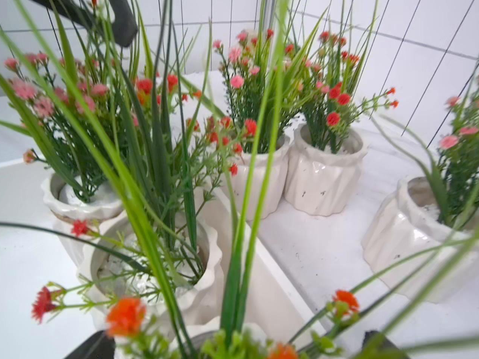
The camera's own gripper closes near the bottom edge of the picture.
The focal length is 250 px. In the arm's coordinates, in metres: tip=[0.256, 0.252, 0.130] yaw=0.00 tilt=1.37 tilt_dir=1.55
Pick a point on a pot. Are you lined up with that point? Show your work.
Pot: pixel (323, 175)
Spot straight below the gripper: (238, 343)
Offset right in the picture ≈ 0.097 m
Offset up in the picture ≈ 0.192 m
Picture right, in the arm's axes = (cos(yaw), sin(yaw)) = (cos(0.00), sin(0.00)) = (1.000, 0.000)
Picture up, in the arm's axes = (-sin(yaw), cos(yaw)) = (0.000, 1.000)
Move = offset right * picture right + offset up * picture up = 0.097 * (1.000, 0.000) + 0.192 * (0.000, 1.000) = (0.097, 0.192) m
Goal = tip + move = (0.256, 0.252) + (0.097, 0.192) = (0.353, 0.444) m
Length of the move = sqrt(0.097^2 + 0.192^2) = 0.215 m
Lined up (within 0.02 m)? 0.215 >= 0.02, so no
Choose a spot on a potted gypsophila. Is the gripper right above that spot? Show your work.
Potted gypsophila: pixel (445, 201)
Spot straight below the gripper: (238, 343)
Offset right in the picture ≈ 0.170 m
Offset up in the picture ≈ 0.118 m
Picture right, in the arm's axes = (cos(yaw), sin(yaw)) = (cos(0.00), sin(0.00)) = (1.000, 0.000)
Picture up, in the arm's axes = (-sin(yaw), cos(yaw)) = (0.000, 1.000)
Move = offset right * picture right + offset up * picture up = 0.170 * (1.000, 0.000) + 0.118 * (0.000, 1.000) = (0.170, 0.118) m
Goal = tip + move = (0.256, 0.252) + (0.170, 0.118) = (0.426, 0.370) m
Length of the move = sqrt(0.170^2 + 0.118^2) = 0.207 m
Lined up (within 0.02 m)? 0.207 >= 0.02, so no
